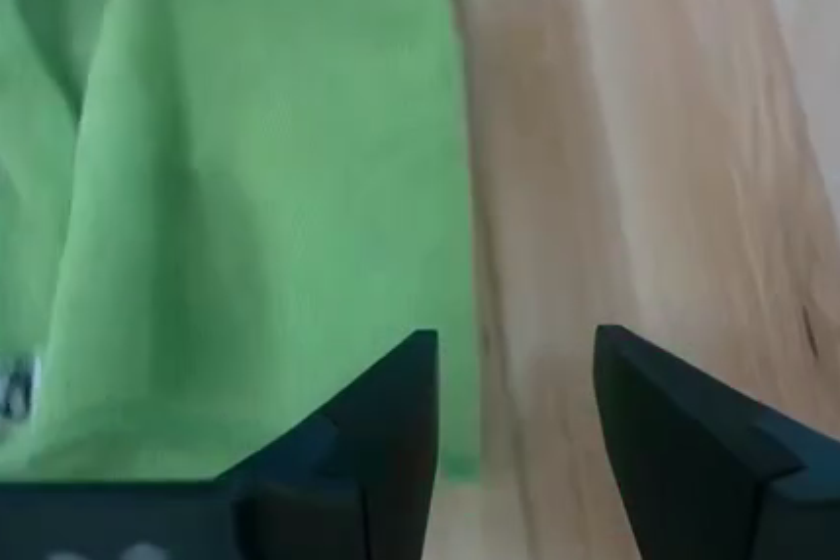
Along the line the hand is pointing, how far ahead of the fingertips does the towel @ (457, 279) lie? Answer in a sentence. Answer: Projected onto the approach axis, the distance from the fingertips to the towel @ (457, 279) comes to 4.6 cm.
